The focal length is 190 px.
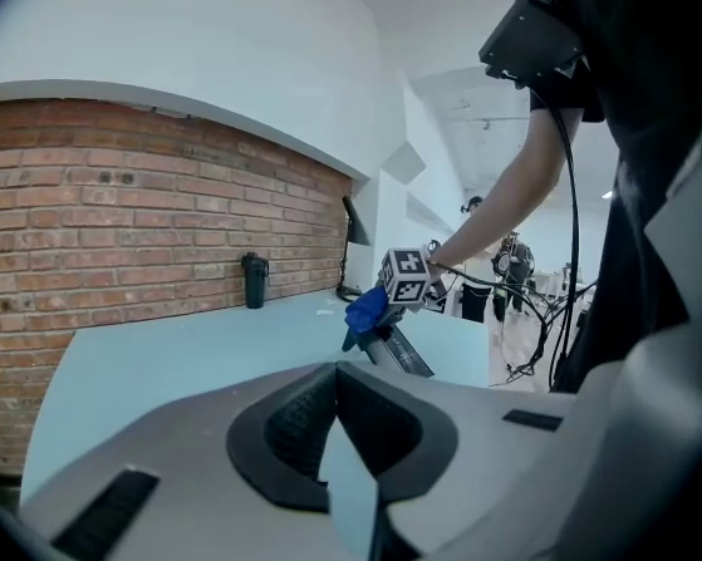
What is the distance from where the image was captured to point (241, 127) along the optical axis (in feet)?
1.52

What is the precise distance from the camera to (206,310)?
1.875 feet

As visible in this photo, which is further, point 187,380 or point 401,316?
point 401,316

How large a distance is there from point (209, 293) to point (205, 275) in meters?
0.07

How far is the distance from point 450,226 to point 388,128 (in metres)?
2.80

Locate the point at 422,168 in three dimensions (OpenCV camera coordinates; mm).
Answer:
(510, -766, 1156)

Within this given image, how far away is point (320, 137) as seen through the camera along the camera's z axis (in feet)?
2.17

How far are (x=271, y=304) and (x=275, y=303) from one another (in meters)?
0.02

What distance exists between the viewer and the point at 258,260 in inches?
25.10

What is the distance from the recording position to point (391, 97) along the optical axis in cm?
83.8

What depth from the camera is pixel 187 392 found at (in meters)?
0.25

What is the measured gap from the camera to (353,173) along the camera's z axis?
36.92 inches

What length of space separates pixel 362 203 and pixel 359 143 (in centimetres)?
34.3

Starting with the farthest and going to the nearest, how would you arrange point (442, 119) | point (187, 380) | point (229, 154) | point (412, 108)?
point (442, 119), point (412, 108), point (229, 154), point (187, 380)

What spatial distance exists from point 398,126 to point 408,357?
113.6 centimetres

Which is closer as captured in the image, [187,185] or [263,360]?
[263,360]

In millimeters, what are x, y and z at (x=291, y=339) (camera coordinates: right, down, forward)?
(-164, 169, 509)

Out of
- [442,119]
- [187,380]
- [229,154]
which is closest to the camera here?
[187,380]

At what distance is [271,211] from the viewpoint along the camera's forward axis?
0.71 meters

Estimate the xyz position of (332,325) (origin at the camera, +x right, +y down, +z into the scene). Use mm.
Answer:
(-62, 153, 631)

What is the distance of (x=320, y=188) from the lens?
0.90 m

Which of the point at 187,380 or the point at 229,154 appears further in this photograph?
the point at 229,154

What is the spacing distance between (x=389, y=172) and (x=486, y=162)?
384.4 centimetres
